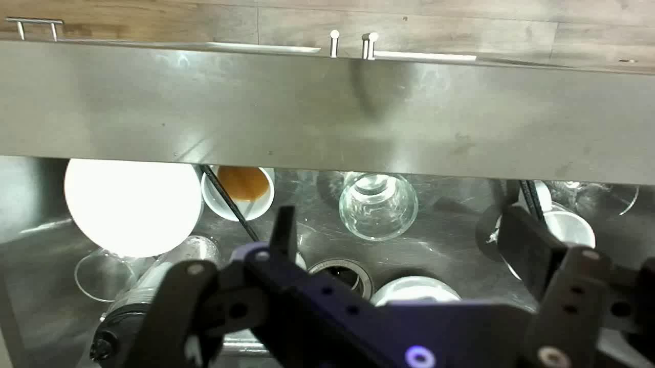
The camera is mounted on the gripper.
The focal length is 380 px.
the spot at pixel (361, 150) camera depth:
32.2 centimetres.
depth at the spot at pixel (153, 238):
47.6 centimetres.
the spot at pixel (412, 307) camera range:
9.7 centimetres.
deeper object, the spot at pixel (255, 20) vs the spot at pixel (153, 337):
The spot at pixel (255, 20).
